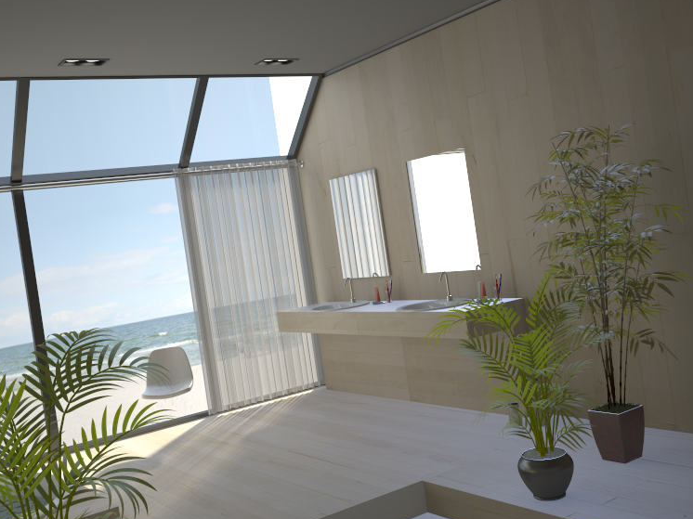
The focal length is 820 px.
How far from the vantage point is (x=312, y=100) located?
23.5ft

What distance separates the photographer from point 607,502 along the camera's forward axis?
3.75 m

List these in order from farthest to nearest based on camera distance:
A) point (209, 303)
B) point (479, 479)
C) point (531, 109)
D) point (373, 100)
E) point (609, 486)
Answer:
point (209, 303) > point (373, 100) > point (531, 109) > point (479, 479) > point (609, 486)

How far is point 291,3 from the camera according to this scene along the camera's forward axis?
15.7 ft

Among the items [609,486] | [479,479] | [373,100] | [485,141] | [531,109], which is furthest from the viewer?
[373,100]

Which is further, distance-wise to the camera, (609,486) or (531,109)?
(531,109)

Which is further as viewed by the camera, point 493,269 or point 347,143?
point 347,143

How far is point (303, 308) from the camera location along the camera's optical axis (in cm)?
712

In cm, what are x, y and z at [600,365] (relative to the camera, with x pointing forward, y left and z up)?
(506, -155, -65)

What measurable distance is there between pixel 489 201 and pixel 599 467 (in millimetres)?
2042

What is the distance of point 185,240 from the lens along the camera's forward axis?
6.85 m

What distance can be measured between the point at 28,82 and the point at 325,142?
8.28 ft

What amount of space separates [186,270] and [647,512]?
1429 cm

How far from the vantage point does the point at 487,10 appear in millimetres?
5407

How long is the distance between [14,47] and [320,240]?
3.29 meters

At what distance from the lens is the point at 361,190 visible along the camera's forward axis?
6776 mm

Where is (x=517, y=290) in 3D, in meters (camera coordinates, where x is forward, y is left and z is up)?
(5.53, -1.15, -0.20)

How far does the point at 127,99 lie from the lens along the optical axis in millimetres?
16726

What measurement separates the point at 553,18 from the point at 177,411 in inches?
539

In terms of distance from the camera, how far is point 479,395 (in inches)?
228

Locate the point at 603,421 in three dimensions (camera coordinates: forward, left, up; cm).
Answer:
(429, -133, -83)

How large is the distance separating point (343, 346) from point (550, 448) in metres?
3.33

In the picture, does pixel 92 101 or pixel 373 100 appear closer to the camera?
pixel 373 100
